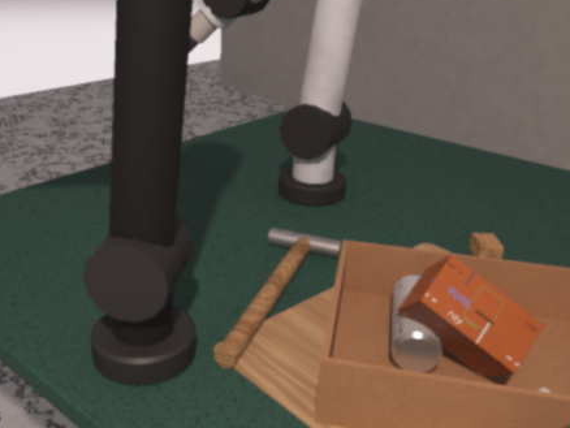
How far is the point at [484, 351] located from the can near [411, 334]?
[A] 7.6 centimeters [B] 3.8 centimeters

A

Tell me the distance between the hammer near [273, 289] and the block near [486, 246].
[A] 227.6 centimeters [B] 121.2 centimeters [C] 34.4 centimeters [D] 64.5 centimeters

C

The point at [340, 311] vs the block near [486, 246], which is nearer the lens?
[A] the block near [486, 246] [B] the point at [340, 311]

B

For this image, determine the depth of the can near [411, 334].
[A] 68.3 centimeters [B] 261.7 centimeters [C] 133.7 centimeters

A

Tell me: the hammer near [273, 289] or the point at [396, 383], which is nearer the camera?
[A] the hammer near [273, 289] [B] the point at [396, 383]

B

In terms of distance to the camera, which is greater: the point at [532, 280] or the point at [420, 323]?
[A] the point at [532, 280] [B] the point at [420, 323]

A

